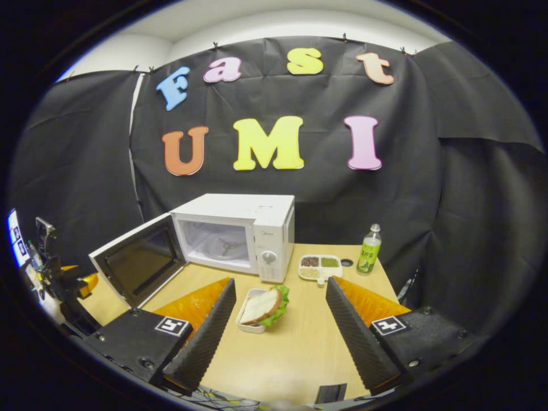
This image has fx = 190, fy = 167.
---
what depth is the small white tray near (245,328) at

13.4 inches.

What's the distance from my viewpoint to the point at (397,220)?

31.6 inches.

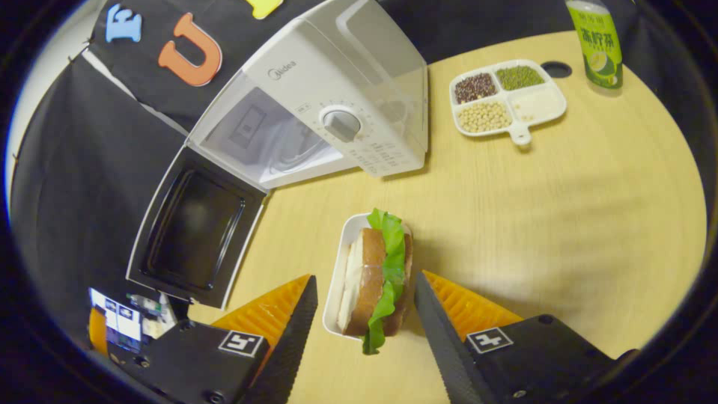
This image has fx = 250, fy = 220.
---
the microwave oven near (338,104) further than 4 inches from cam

Yes.

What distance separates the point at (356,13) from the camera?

8.3 inches.

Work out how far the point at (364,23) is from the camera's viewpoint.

8.7 inches.

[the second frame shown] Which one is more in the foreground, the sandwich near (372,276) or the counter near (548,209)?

The sandwich.

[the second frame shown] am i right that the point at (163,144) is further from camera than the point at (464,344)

Yes.

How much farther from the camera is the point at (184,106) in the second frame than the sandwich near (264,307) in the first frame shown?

16.4 inches.

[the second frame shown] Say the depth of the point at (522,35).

13.4 inches.

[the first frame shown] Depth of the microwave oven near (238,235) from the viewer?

27.3 inches.

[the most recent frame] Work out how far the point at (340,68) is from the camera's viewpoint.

6.9 inches.

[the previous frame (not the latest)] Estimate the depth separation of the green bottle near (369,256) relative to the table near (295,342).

8.4 inches.

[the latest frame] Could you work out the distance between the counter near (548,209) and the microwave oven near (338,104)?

9.6 inches.

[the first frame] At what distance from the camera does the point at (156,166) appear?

37.7 inches.

